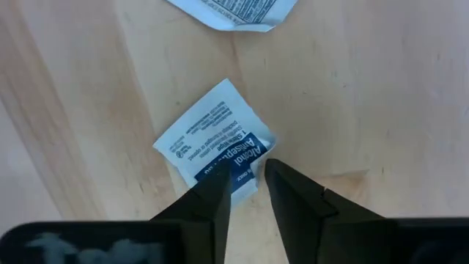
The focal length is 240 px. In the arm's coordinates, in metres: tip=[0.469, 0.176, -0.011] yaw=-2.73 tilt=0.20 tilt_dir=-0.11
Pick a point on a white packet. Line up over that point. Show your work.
White packet: pixel (218, 132)
Spot straight below the gripper: (256, 171)
Gap right in the image ≈ -0.015 m
Gap up in the image ≈ 0.022 m
Image right, in the arm's axes = (cos(yaw), sin(yaw)) = (cos(-2.73), sin(-2.73)) = (-0.916, -0.400)
Image up, in the arm's axes = (-sin(yaw), cos(yaw)) = (0.400, -0.916)
Move = gap right × image right + gap up × image up = -0.015 × (-0.916, -0.400) + 0.022 × (0.400, -0.916) = (0.023, -0.014) m
Goal = tip + move = (0.469, 0.176) + (0.023, -0.014) = (0.492, 0.162) m
Distance to move = √(0.023² + (-0.014)²) = 0.027 m
Lined up already (within 0.02 m)? 0.027 ≥ 0.02, so no
